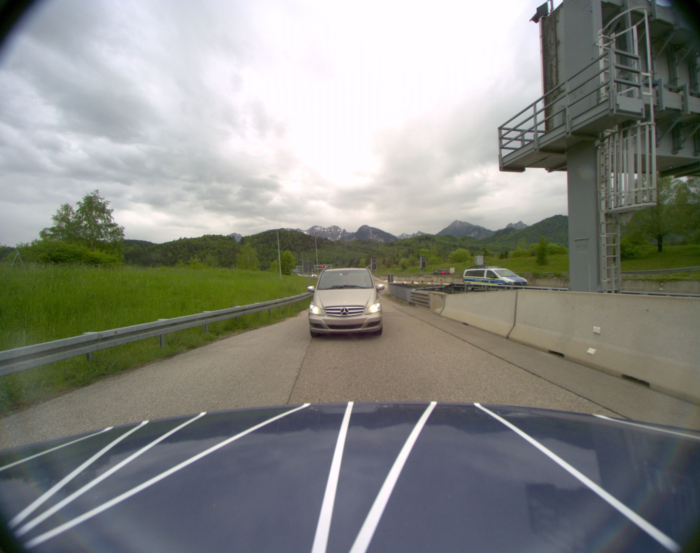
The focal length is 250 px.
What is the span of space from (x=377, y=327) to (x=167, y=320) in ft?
21.9

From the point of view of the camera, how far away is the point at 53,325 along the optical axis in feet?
19.1

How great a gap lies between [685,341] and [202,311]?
1147 cm

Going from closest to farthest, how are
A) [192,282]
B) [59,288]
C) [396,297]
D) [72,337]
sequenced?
[72,337] < [59,288] < [192,282] < [396,297]

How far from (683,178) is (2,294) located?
72.1 ft

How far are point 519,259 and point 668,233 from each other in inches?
912

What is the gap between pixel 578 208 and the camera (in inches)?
257

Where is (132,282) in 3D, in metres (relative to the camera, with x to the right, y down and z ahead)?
(-10.25, 0.13, 11.51)

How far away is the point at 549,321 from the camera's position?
4.71 metres

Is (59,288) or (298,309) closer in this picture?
(59,288)

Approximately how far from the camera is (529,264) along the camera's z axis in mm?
49534

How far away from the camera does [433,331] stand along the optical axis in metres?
7.24

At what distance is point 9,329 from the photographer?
203 inches

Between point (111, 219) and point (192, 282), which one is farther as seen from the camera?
point (111, 219)

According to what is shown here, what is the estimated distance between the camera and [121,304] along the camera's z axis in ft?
25.1

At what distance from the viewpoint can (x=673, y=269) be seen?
24.5 m

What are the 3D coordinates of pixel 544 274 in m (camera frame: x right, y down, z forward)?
(17.75, -0.42, 22.60)

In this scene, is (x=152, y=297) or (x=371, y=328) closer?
(x=371, y=328)

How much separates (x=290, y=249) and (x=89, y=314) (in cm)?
4815

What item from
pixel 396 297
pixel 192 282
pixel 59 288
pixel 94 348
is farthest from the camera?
pixel 396 297

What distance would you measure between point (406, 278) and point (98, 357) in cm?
4572

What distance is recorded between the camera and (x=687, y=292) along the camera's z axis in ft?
45.5

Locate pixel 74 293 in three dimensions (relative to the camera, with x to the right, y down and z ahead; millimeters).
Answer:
(-8229, 434, 7297)
